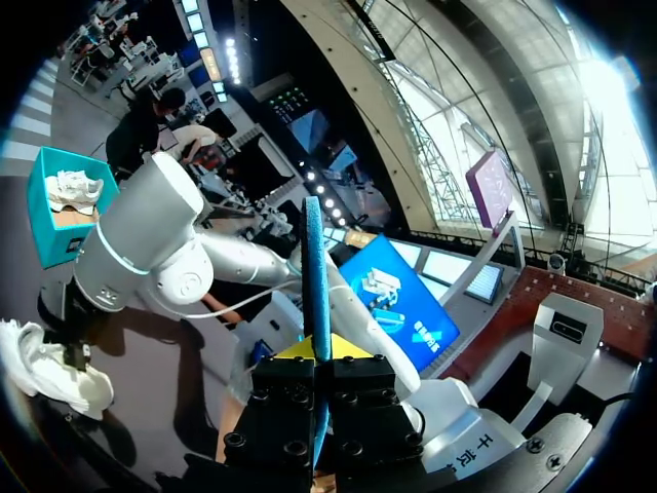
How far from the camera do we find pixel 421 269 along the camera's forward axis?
3690 millimetres

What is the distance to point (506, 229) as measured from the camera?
5.695ft

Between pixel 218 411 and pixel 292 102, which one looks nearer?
pixel 218 411

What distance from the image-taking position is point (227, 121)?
17.320 ft

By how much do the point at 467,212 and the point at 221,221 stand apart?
5471 millimetres

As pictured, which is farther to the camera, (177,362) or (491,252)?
(491,252)

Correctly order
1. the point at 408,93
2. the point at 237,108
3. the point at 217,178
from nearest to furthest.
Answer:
1. the point at 217,178
2. the point at 408,93
3. the point at 237,108

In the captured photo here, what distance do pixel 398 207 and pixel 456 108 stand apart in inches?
141.06

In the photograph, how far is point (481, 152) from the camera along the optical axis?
3.704m

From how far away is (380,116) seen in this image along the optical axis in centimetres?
498.7

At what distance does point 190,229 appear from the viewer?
220 mm

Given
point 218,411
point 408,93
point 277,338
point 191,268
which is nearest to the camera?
point 191,268

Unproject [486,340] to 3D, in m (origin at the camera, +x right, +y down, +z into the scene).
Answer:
(1.748, 0.972, 1.757)

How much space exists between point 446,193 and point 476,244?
5.881 feet

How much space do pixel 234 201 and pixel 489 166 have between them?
463.8 centimetres

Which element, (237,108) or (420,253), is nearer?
(420,253)

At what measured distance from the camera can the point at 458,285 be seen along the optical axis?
1.736m

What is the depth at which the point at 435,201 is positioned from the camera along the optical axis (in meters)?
5.574

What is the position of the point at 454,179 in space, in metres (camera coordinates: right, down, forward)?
(3.273, -1.855, 4.653)

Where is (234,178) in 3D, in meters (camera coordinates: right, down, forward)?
(-2.611, -2.088, 5.543)

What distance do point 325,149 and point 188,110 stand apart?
14.967 feet

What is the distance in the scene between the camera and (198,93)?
474.1 cm

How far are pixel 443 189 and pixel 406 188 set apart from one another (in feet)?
3.707
